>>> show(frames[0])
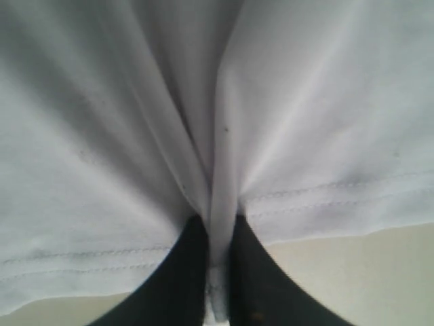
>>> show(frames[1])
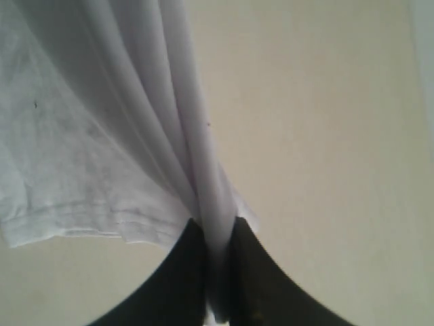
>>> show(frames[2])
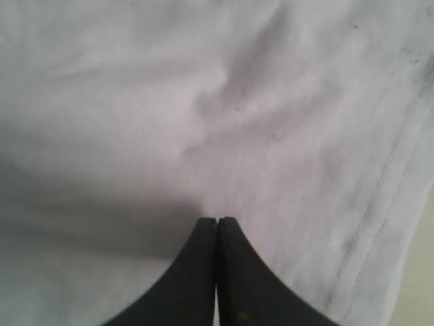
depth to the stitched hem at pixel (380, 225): 14.6 cm
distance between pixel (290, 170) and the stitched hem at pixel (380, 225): 4.6 cm
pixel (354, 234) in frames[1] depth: 41.5 cm
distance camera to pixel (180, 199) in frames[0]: 12.2 cm
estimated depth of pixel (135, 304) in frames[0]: 6.7 cm
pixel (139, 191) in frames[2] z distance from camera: 13.3 cm
